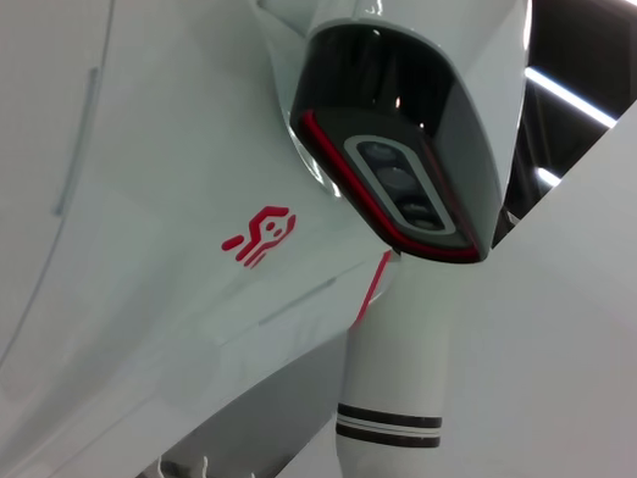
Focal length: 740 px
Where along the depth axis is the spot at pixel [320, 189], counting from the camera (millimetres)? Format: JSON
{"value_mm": 297}

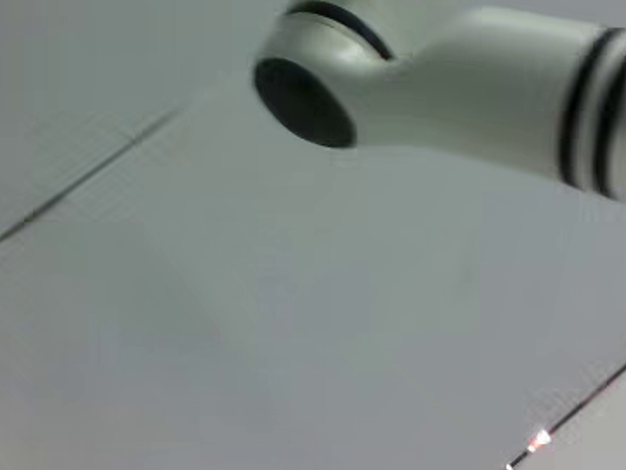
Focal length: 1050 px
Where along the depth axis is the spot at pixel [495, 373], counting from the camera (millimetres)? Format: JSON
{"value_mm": 831}

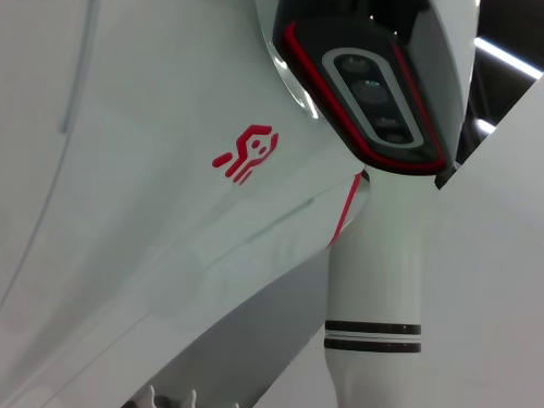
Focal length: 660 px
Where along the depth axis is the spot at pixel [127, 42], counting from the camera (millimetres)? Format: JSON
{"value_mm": 216}

